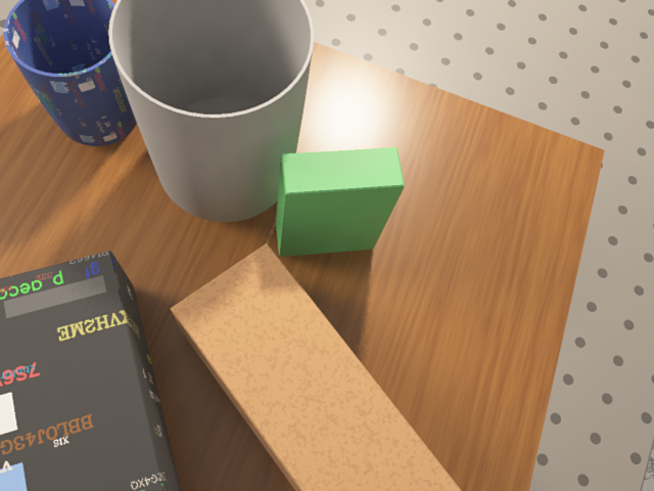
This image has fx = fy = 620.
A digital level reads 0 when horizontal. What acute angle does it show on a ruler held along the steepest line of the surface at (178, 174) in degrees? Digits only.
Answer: 88
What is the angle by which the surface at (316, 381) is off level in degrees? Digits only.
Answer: 0
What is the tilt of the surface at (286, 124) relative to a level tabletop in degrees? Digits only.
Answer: 89
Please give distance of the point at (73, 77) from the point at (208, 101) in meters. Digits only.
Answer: 0.107
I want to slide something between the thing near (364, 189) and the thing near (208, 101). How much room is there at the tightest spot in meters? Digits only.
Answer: 0.009
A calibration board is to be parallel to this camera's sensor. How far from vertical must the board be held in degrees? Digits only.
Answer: 68
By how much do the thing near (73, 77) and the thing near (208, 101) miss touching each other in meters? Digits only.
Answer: 0.014
